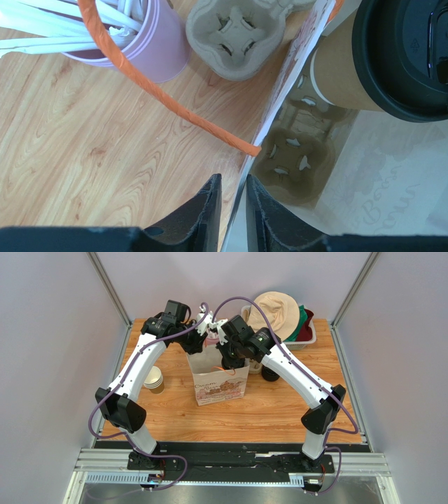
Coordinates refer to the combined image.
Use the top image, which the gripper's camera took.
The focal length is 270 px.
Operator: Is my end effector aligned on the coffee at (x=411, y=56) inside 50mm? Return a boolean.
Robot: False
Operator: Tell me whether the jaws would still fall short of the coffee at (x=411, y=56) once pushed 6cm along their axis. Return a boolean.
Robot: False
